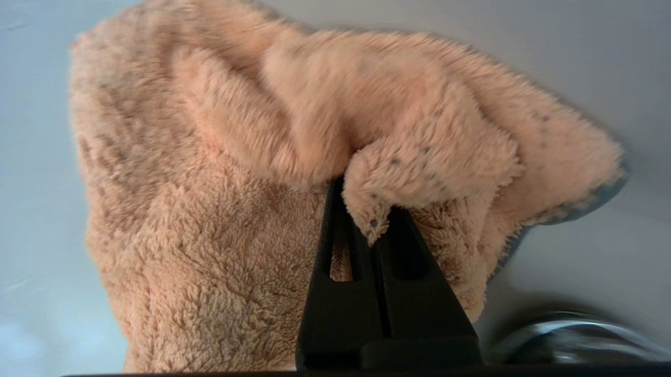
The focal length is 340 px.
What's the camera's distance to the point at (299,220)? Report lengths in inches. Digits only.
4.8

